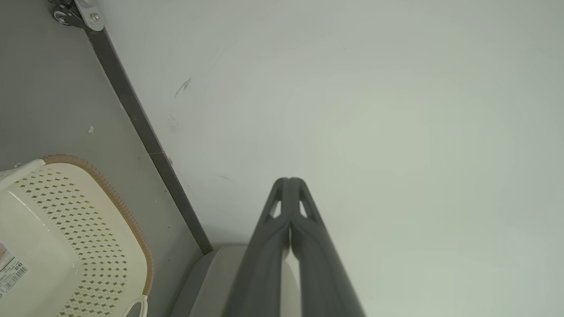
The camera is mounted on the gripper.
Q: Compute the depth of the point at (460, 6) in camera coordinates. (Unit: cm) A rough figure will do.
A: Roughly 35 centimetres
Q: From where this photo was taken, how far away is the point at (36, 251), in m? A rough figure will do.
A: Roughly 0.41 metres
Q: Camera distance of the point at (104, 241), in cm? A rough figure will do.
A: Roughly 43 centimetres
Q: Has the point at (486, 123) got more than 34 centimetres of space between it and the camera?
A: Yes
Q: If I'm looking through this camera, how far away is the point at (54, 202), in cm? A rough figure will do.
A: Roughly 39 centimetres
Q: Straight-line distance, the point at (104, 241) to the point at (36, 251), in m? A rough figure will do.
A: Roughly 0.10 metres
